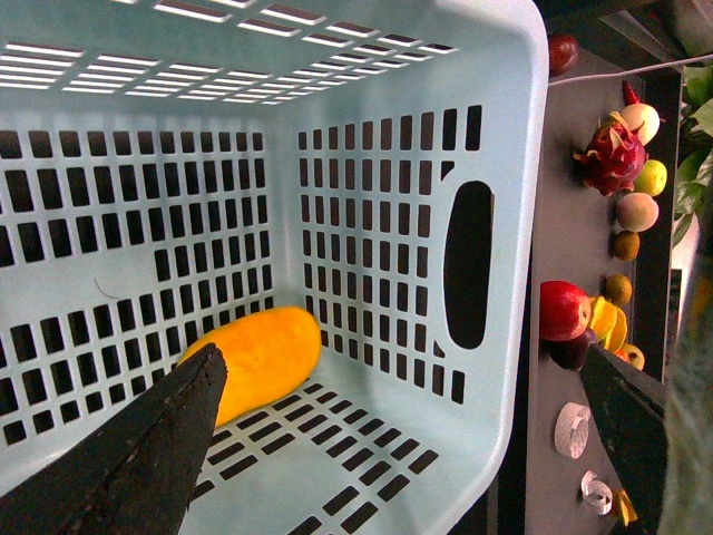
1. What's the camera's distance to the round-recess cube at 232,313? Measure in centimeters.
no round-recess cube visible
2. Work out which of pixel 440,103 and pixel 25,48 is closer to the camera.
pixel 25,48
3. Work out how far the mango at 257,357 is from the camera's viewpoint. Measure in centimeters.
32.7 cm
